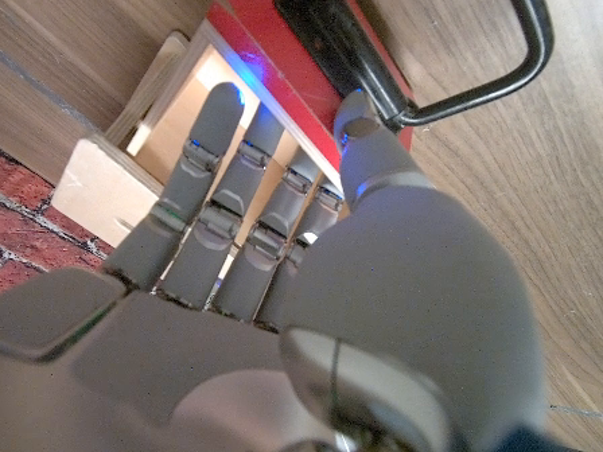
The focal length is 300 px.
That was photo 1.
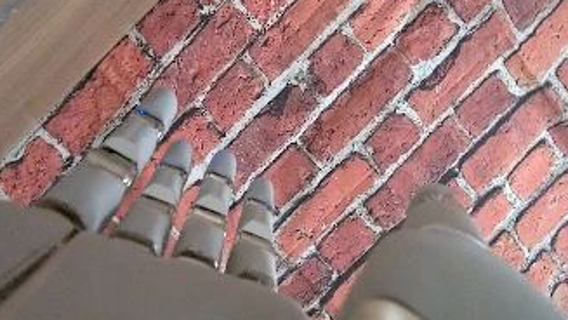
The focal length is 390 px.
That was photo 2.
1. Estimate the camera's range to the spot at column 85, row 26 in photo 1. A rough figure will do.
Roughly 23 cm
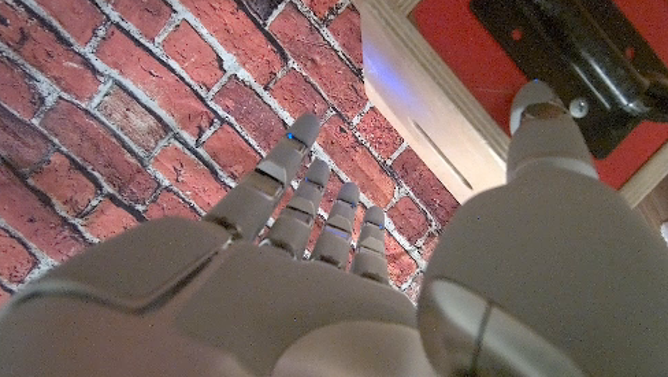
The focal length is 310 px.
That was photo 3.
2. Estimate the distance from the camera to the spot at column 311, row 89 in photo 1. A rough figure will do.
Roughly 13 cm
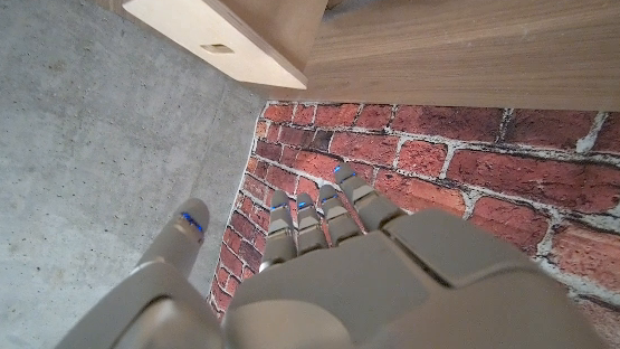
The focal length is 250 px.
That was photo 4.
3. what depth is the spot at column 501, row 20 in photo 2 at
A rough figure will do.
Roughly 63 cm
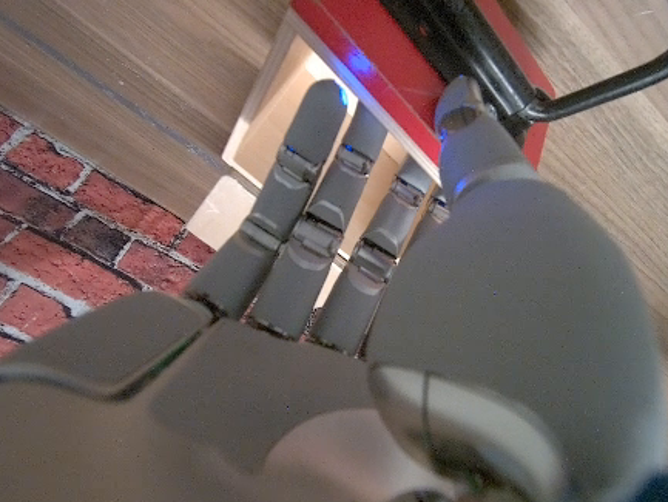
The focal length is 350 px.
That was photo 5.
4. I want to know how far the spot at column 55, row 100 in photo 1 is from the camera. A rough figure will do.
Roughly 31 cm
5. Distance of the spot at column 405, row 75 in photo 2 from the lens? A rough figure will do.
Roughly 61 cm
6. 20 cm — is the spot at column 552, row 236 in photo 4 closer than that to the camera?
No
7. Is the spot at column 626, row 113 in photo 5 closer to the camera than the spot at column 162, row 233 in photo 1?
No
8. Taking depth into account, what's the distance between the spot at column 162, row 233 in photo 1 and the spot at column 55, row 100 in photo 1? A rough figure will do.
Roughly 34 cm
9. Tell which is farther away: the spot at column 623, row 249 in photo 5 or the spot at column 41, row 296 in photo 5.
The spot at column 41, row 296 in photo 5
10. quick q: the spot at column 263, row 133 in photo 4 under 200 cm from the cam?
Yes
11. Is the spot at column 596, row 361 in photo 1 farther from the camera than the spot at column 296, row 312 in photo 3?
Yes
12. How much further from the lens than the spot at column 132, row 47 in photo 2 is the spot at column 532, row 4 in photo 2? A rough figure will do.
Roughly 11 cm
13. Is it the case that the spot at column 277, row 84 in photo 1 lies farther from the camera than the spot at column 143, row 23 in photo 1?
No
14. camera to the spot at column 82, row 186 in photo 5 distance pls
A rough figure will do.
Roughly 65 cm
